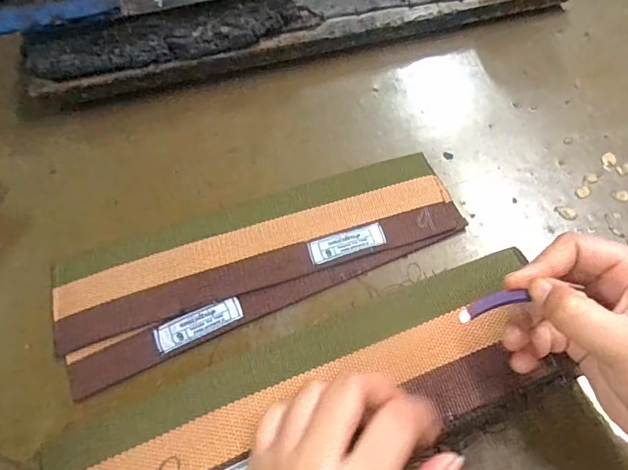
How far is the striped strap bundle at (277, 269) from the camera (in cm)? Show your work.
Edge pixels: (54, 338), (434, 171)
Physical size ≈ 30.8 cm
Size in pixels = √((434 - 54)² + (338 - 171)²) = 415 px
Focal length ≈ 490 px
Depth = focal length × physical size / size in pixels = 490 × 30.8 / 415 = 36.4 cm
